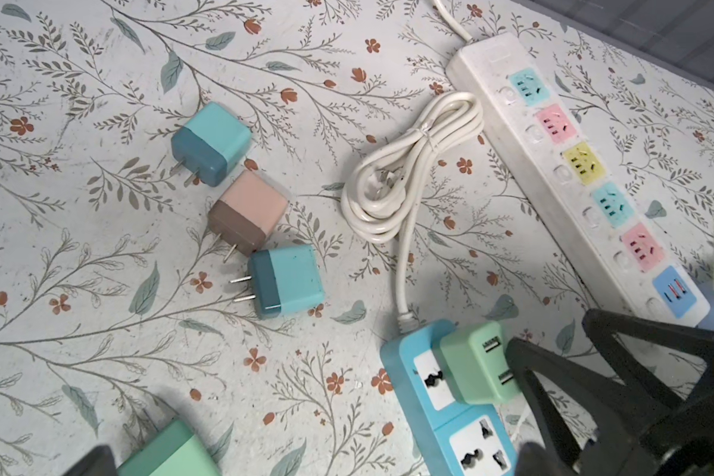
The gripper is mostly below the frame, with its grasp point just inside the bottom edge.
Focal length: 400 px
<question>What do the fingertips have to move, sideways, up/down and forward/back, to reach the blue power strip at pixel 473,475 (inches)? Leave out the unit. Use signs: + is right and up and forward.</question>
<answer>4.0, -6.0, 4.0</answer>
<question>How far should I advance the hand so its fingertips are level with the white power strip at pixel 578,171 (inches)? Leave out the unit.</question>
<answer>11.2</answer>
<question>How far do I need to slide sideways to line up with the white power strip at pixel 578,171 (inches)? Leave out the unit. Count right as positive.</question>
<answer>9.5</answer>
